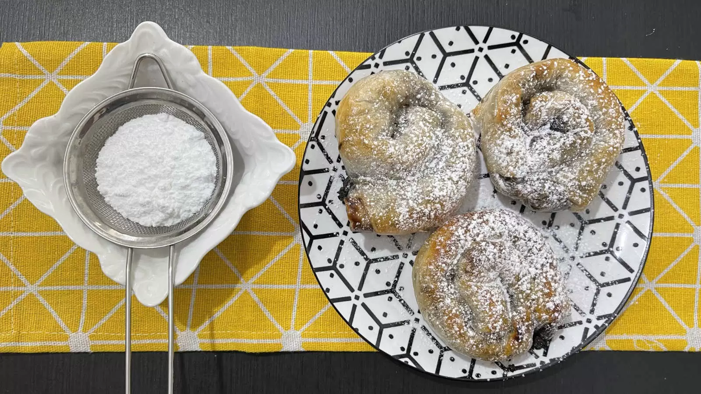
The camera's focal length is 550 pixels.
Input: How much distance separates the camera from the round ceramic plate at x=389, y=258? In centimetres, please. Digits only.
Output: 32.4
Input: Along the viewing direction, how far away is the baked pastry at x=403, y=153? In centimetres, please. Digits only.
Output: 29.2
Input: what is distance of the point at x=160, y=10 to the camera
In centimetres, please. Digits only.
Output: 34.3
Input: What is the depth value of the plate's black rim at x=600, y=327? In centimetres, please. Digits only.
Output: 31.9
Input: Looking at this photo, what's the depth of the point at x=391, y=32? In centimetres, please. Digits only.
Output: 34.7
